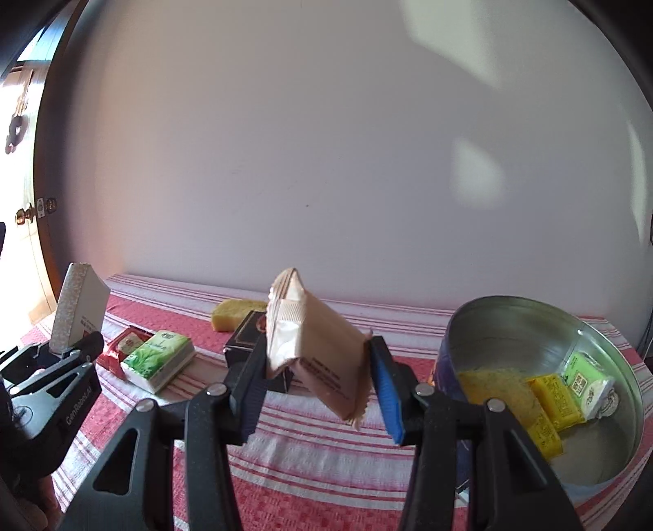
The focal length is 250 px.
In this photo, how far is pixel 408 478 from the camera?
12.4 centimetres

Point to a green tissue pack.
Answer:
(588, 384)

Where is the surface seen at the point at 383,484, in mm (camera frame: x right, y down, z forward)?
(44, 138, 122)

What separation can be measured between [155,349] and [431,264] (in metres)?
0.362

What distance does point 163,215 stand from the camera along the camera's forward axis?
0.391 meters

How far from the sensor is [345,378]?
0.099 metres

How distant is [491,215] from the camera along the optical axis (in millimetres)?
286

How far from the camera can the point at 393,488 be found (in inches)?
4.64

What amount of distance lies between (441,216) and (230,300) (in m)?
0.308

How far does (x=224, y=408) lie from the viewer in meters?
0.069

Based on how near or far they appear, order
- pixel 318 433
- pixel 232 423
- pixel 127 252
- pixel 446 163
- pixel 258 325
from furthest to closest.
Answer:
pixel 127 252 > pixel 446 163 > pixel 258 325 > pixel 318 433 > pixel 232 423

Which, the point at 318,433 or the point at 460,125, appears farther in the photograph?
the point at 460,125

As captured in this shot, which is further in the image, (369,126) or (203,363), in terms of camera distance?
(369,126)

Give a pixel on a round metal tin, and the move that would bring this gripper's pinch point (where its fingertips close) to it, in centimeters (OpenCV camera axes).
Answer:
(509, 326), offset (23.8, 2.2, 11.1)

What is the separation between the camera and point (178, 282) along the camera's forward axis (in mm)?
421

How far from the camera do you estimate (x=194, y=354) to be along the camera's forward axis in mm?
235

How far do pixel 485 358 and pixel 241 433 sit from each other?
27.7 cm

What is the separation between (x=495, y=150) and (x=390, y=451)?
1.236ft

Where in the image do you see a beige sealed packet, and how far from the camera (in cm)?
(314, 347), 9.3 cm

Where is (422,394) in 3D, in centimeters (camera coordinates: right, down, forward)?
(3.5, 3.8, 7.2)

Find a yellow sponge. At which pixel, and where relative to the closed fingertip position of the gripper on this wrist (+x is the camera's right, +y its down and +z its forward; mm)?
(500,386), offset (132, 41, 5)
